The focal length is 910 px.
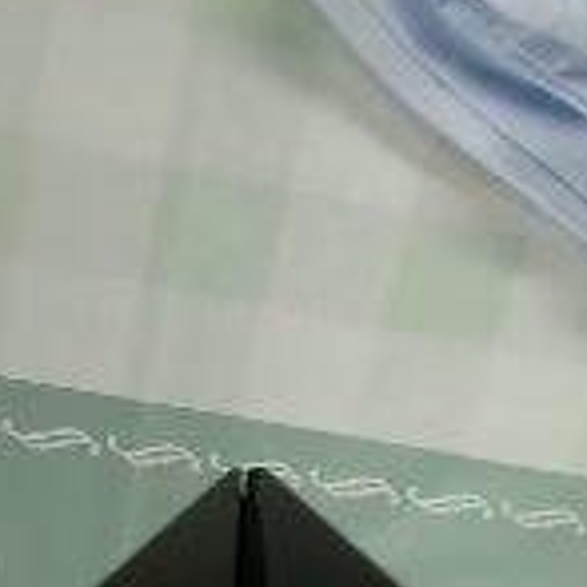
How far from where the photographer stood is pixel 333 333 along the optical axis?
31.2 centimetres

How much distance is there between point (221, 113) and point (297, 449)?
0.396ft

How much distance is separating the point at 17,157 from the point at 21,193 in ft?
0.037

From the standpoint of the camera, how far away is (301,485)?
32.9 cm

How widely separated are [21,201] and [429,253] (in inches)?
5.25

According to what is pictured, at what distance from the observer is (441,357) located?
1.050 feet

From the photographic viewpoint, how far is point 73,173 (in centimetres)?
28.4

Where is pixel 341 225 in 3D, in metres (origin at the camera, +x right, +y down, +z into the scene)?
(0.016, -0.022, 0.301)

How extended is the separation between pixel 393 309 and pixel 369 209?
1.42 inches

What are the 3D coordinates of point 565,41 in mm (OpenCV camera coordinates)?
(82, -76, 285)

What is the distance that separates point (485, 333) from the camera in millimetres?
319

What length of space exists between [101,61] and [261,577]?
0.563 ft

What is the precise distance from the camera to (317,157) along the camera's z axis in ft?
0.959

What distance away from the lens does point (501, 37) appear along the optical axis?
283 mm

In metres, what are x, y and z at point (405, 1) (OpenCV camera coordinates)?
(0.033, -0.088, 0.280)

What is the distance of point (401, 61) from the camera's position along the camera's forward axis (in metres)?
0.286

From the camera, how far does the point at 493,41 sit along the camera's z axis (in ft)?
0.930

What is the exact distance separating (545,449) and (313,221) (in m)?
0.122
